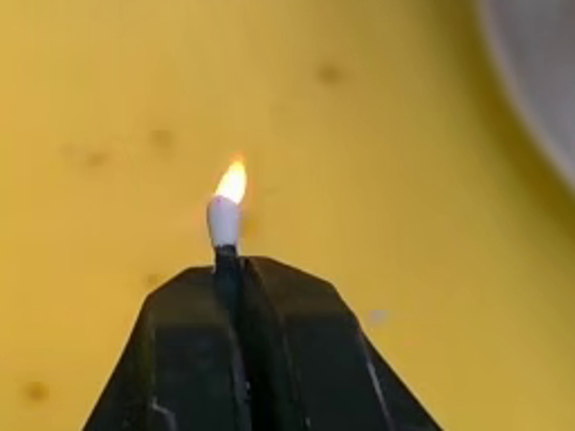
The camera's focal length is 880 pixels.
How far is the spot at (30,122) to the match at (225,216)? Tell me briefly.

Approximately 0.050 m.

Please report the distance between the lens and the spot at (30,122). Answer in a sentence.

That's 0.150 m.

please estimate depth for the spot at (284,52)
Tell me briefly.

About 0.179 m from the camera.

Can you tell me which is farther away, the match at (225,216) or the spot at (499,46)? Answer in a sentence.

The spot at (499,46) is farther.

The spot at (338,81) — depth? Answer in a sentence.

That's 0.182 m.

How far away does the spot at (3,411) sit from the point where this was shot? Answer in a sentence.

The camera is 0.128 m from the spot at (3,411).

